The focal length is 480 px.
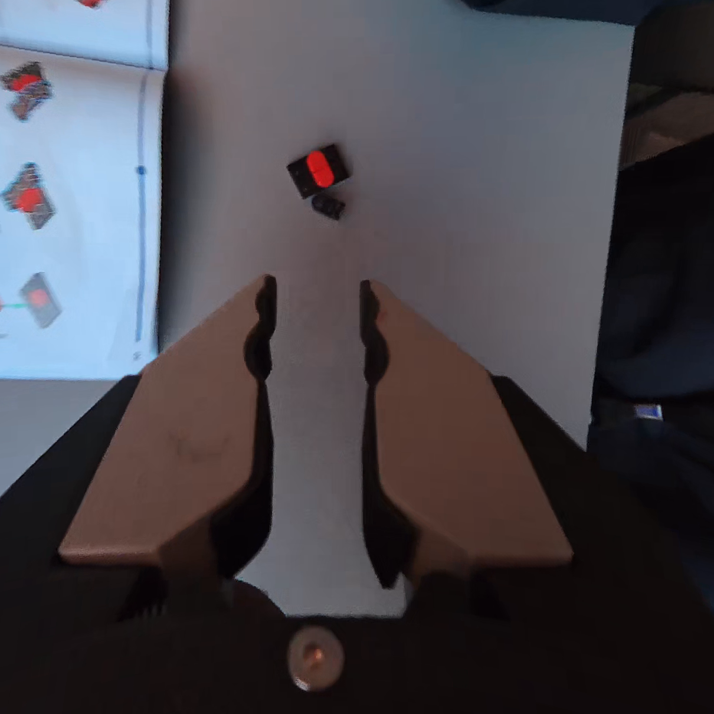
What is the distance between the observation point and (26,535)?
0.064 m

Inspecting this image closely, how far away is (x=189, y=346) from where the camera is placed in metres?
0.099

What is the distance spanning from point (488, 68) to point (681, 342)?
0.169 metres

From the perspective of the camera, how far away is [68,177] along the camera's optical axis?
15.7 centimetres

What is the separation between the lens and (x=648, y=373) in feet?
0.883

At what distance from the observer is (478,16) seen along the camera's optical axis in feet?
0.746

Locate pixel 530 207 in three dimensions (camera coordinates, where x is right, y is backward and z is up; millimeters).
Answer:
(87, -244, 77)

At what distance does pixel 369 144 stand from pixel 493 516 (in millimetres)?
188

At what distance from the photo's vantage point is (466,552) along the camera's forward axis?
0.219 ft

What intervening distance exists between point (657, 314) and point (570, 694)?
0.266 m

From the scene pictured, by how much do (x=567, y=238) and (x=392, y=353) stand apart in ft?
0.632

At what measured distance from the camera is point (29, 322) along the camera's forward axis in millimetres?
168

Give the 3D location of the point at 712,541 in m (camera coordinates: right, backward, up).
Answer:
(0.167, -0.246, -0.086)

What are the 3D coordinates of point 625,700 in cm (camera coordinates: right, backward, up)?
(2.6, -5.2, -3.4)

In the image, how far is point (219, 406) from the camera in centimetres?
8.6

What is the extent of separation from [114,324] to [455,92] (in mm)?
189

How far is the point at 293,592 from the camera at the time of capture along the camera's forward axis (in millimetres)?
217
